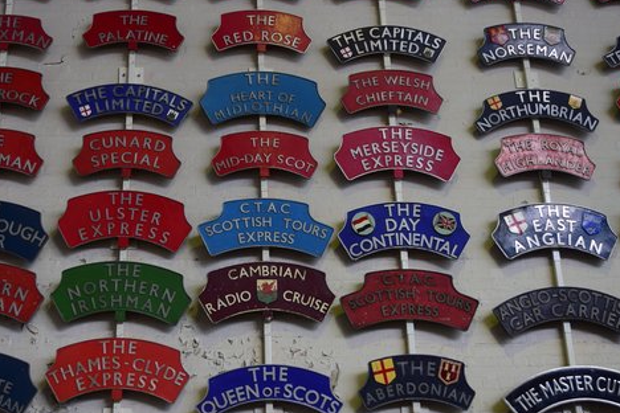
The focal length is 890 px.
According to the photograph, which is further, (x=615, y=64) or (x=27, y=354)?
(x=615, y=64)

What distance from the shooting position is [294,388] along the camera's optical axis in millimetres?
5373

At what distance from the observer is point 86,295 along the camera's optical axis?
545cm

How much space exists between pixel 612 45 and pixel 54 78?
4125mm

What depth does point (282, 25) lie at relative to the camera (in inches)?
251

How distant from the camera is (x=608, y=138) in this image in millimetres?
6475

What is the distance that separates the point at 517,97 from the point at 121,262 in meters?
2.96

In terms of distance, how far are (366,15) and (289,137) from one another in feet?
4.25

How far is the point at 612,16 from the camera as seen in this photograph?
691 centimetres

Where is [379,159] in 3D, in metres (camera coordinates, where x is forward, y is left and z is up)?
(6.01, -0.46, 0.32)

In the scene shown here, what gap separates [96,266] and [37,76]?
1.49m

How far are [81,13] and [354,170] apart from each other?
92.5 inches

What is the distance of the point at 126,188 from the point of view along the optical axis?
5802 mm

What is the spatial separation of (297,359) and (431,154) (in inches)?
65.7

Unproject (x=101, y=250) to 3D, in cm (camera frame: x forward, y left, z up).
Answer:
(570, 136, -29)

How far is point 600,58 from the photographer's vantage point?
673cm

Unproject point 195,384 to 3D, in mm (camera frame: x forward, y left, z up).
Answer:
(5453, 706, -1097)

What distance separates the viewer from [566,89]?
259 inches

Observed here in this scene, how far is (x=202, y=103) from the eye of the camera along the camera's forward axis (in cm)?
604

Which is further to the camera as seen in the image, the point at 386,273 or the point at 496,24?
the point at 496,24
